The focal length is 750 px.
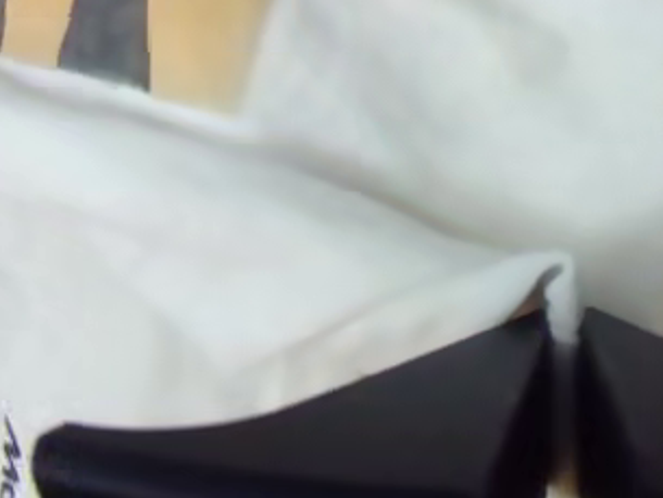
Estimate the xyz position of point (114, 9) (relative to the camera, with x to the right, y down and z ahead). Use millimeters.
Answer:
(-47, -46, 145)

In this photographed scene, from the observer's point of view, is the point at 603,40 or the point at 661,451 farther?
the point at 603,40

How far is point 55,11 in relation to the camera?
15.1 cm

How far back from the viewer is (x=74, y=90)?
6.65 inches

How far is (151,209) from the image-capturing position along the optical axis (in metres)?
0.16

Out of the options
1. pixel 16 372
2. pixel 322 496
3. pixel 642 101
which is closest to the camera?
pixel 322 496

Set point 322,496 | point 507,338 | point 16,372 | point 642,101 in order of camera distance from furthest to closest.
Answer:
point 16,372 → point 642,101 → point 507,338 → point 322,496

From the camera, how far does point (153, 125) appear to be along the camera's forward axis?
15.6 cm

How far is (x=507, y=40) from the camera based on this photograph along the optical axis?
123 mm

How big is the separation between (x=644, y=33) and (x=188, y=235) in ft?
0.33

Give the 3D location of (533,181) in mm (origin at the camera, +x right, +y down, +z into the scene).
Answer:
(34, -11, 123)

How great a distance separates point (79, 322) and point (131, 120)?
0.06 meters

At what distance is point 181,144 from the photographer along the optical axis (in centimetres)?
15.2

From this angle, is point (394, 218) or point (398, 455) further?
point (394, 218)

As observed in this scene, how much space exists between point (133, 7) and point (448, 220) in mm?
76

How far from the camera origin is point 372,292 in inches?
5.26

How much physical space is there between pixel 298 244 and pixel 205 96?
33 mm

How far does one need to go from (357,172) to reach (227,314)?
46 millimetres

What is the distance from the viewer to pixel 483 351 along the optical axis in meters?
0.08

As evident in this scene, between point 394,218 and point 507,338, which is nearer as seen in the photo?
point 507,338

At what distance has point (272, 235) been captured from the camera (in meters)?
0.14

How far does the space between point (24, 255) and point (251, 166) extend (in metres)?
0.09

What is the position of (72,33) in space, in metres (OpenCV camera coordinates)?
(-0.058, -0.042, 0.150)
